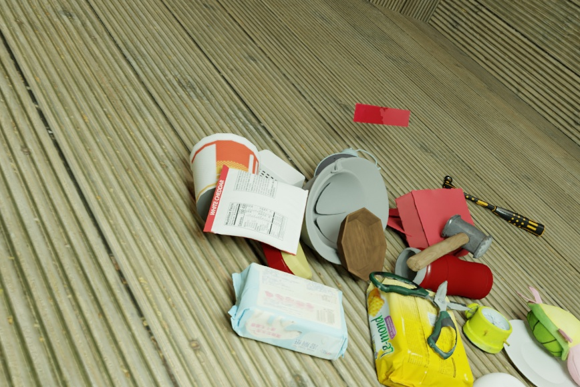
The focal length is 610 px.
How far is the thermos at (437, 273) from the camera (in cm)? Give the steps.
Opposite edges: (395, 261), (492, 285)
Real size across the view ≈ 19.5 cm
Size in the image = √((492 − 395)² + (285 − 261)²) = 100 px
Depth = focal length × real size ÷ size in the image = 610 × 19.5 ÷ 100 = 119.0 cm
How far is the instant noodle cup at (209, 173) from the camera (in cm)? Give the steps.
Opposite edges: (204, 137), (204, 221)
Real size across the view ≈ 14.5 cm
Size in the image = 221 − 137 = 84 px
Depth = focal length × real size ÷ size in the image = 610 × 14.5 ÷ 84 = 105.3 cm
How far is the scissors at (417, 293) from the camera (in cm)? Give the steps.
Opposite edges: (372, 272), (450, 356)
Real size across the view ≈ 19.1 cm
Size in the image = √((450 − 372)² + (356 − 272)²) = 115 px
Depth = focal length × real size ÷ size in the image = 610 × 19.1 ÷ 115 = 101.3 cm
